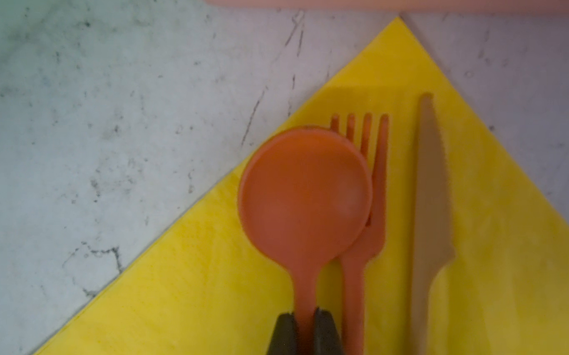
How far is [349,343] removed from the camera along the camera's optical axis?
9.6cm

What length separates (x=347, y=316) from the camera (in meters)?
0.096

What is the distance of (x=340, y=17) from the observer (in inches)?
3.81

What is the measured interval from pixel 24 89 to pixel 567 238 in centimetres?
20.6

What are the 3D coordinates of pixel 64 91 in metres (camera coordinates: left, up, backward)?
(0.086, 0.032, -0.115)

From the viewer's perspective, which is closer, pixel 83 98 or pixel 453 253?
pixel 453 253

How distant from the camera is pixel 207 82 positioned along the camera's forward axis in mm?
106

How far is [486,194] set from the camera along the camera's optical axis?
0.298 feet

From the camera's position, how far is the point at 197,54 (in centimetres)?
10.6

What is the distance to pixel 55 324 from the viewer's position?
0.401 feet

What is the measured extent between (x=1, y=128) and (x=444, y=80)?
0.562ft

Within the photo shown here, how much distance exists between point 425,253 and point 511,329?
0.038m

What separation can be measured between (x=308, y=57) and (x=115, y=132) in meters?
0.079

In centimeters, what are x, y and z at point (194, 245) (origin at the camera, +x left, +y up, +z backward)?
(3.3, -2.4, -10.8)

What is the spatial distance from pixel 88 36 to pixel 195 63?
0.044 m

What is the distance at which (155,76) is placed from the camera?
10.9 cm

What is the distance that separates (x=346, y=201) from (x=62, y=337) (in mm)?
125

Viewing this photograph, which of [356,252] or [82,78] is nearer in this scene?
[356,252]

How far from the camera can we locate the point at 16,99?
11.8cm

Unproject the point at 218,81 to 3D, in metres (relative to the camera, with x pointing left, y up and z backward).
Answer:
(0.024, 0.034, -0.105)
